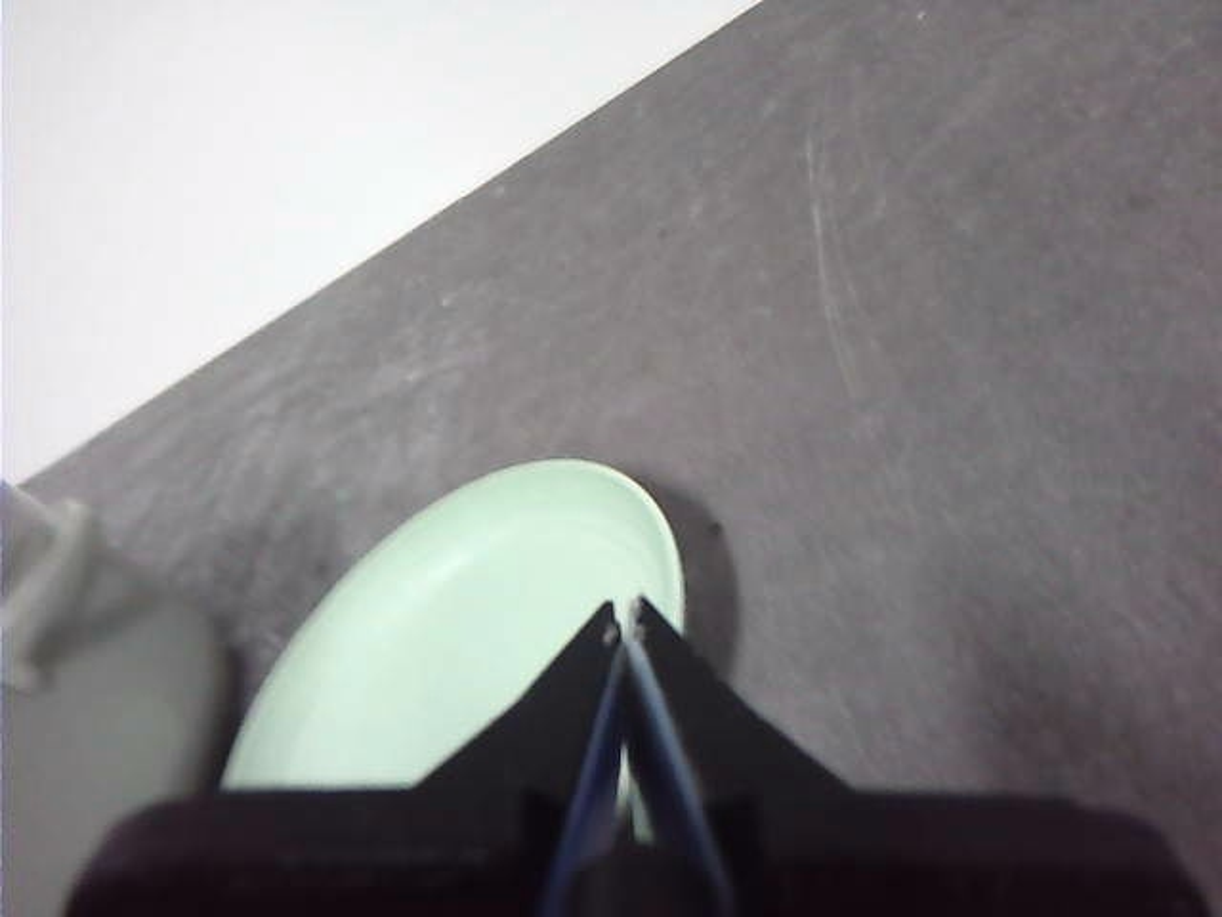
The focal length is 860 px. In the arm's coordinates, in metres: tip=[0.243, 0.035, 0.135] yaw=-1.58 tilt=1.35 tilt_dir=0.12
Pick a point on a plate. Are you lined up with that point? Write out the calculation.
Plate: at (459, 631)
Where the gripper would land if lowered vertically: below the picture
Error right in the picture ~ -0.138 m
Error up in the picture ~ 0.148 m
Picture right, in the arm's axes = (cos(yaw), sin(yaw)) = (cos(-1.58), sin(-1.58)) = (-0.009, -1.000)
Picture up, in the arm's axes = (-sin(yaw), cos(yaw)) = (1.000, -0.009)
Move = error right * picture right + error up * picture up = -0.138 * (-0.009, -1.000) + 0.148 * (1.000, -0.009) = (0.149, 0.137) m
New position = tip + move = (0.243, 0.035) + (0.149, 0.137) = (0.392, 0.172) m
Length of the move = sqrt(0.149**2 + 0.137**2) = 0.202 m
Lined up (within 0.02 m)? 0.202 >= 0.02, so no
